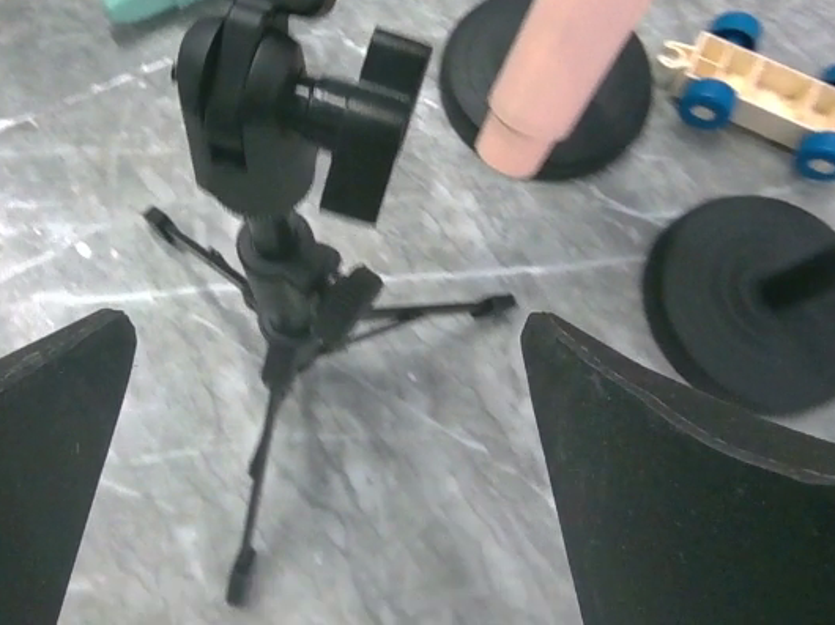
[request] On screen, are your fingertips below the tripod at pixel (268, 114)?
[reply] Yes.
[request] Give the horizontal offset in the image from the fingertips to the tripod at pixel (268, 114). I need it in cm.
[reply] Approximately 0.6 cm left.
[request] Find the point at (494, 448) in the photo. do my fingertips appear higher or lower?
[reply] In the photo, the fingertips appear higher than the point at (494, 448).
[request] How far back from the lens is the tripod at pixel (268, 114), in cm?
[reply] 10.0 cm or so.
